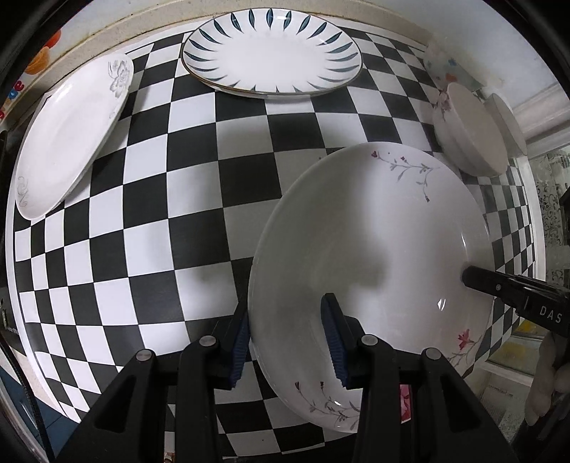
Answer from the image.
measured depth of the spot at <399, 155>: 0.122 m
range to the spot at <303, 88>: 0.158 m
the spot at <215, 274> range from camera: 0.140 m
